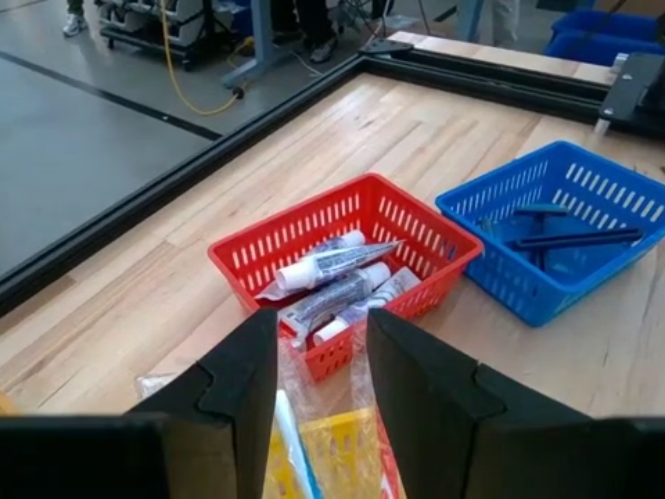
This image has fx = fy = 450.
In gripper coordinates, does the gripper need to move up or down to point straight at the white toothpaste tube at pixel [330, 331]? The gripper should go down.
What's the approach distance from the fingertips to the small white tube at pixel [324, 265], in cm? Roughly 20.7 cm.
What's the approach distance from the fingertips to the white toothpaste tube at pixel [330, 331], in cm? Roughly 15.3 cm.
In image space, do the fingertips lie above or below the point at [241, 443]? In the 2D image, the fingertips are above the point at [241, 443].
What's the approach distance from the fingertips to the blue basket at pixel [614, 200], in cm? Roughly 24.7 cm.
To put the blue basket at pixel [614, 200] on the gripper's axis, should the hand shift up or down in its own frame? The gripper should go down.
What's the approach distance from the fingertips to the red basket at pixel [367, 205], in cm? Roughly 25.4 cm.
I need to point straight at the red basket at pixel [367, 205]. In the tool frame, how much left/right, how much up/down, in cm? Go 5.6 cm right and 3.1 cm down.
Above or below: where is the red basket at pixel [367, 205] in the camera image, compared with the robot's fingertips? The red basket at pixel [367, 205] appears above the robot's fingertips in the camera image.
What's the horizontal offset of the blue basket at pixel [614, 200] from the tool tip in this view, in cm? 24.9 cm right, more or less.
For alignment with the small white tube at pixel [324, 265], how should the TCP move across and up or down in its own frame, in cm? Go 1.9 cm right and 6.4 cm down.
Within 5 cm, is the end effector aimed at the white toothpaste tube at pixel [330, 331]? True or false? False.
